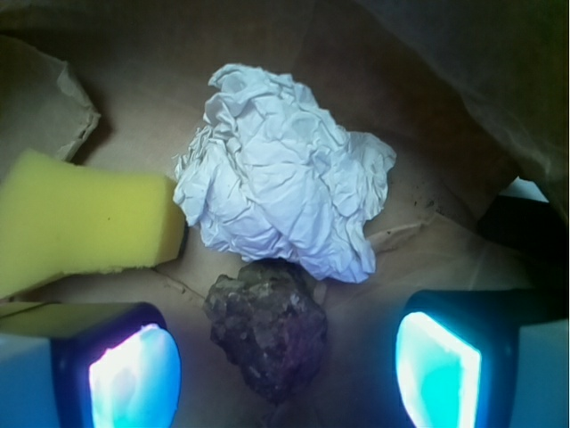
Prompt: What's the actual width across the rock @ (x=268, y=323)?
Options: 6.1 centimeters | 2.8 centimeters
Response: 2.8 centimeters

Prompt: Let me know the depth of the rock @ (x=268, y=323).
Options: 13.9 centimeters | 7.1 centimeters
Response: 7.1 centimeters

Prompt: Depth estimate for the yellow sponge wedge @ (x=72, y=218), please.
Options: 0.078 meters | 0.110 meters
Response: 0.078 meters

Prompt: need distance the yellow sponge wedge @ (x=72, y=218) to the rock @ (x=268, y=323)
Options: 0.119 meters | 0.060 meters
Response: 0.060 meters

